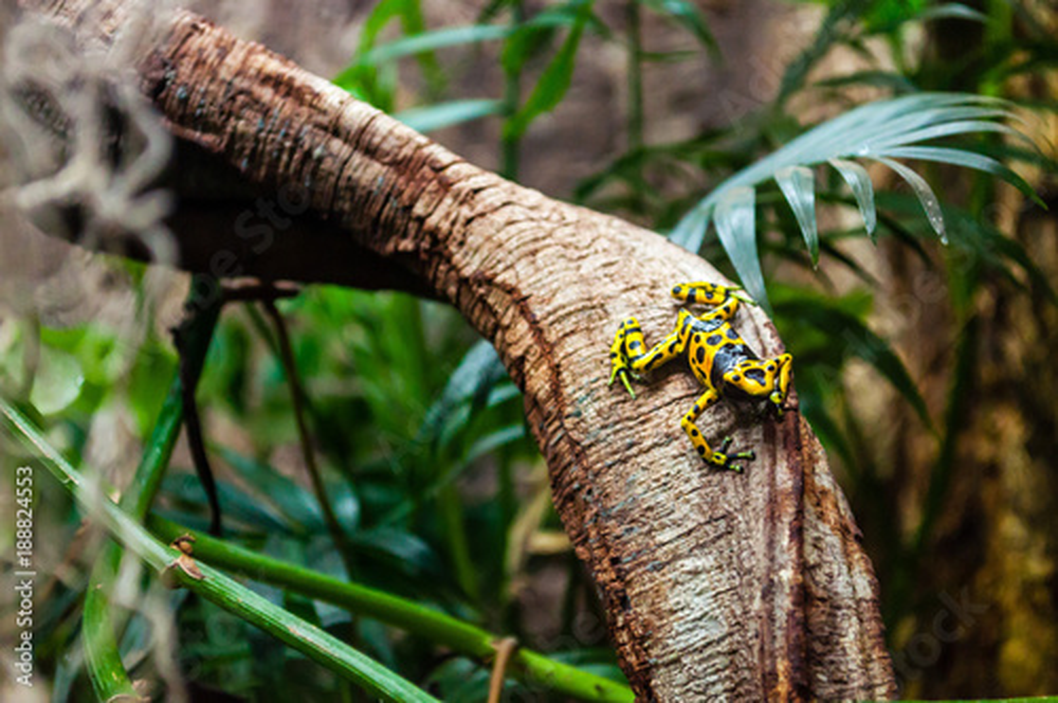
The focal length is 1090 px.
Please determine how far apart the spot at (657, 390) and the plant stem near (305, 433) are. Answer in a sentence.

A string stretched from the spot at (657, 390) to the plant stem near (305, 433) would measure 5.1 in.

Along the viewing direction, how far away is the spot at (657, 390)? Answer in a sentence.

The spot at (657, 390) appears at a camera distance of 8.4 in.

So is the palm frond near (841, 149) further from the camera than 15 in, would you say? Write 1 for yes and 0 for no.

0

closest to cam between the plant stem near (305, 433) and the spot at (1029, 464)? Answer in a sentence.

Of the plant stem near (305, 433) and the spot at (1029, 464), nearest the camera position is the plant stem near (305, 433).

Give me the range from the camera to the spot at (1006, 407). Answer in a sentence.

The range from the camera to the spot at (1006, 407) is 16.2 in.

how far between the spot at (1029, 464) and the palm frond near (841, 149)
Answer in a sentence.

The 3D distance between the spot at (1029, 464) and the palm frond near (841, 149) comes to 8.0 in.

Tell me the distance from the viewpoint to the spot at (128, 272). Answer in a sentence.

The camera depth at the spot at (128, 272) is 11.5 in.

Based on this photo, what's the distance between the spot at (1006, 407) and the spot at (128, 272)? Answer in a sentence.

The actual distance between the spot at (1006, 407) and the spot at (128, 272) is close to 12.3 in.

